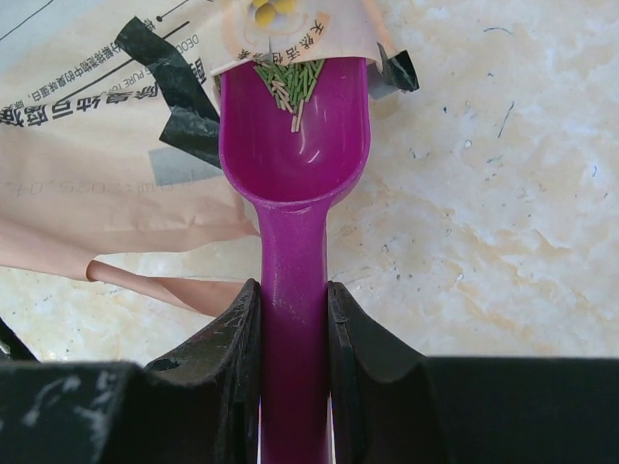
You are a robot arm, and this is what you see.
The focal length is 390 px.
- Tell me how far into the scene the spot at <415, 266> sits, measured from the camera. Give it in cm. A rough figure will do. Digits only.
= 25
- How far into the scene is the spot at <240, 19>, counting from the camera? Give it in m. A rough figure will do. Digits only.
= 0.16
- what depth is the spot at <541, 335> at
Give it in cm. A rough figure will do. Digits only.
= 25
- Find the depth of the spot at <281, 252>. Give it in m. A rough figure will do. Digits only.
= 0.13
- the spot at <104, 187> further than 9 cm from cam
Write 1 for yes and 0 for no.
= 1
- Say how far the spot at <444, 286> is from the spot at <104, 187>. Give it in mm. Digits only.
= 199
